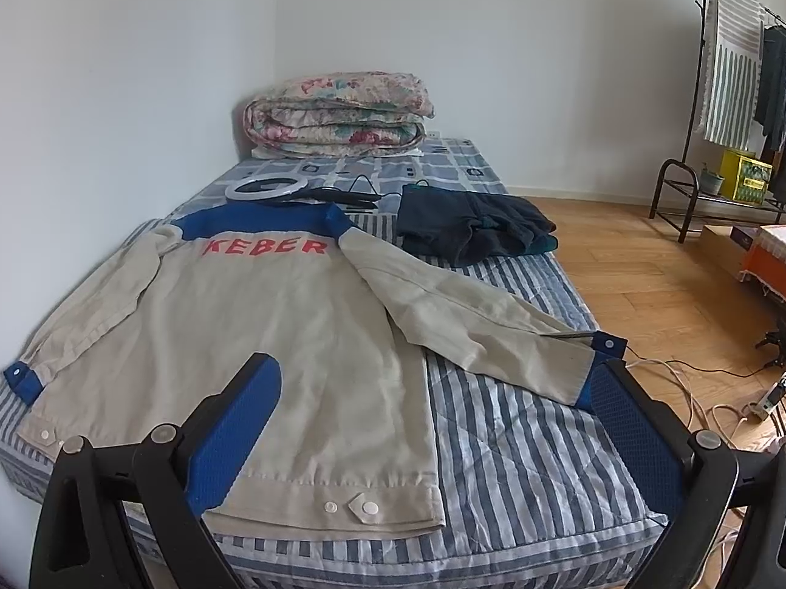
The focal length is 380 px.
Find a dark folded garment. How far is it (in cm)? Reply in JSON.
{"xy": [472, 227], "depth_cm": 72.1}
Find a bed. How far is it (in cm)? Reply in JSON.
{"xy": [521, 433], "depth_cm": 36.0}
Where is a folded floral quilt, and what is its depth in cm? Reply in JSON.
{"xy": [339, 115], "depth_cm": 134.9}
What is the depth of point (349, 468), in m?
0.316
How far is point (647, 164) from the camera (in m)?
1.987
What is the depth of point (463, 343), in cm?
48.1
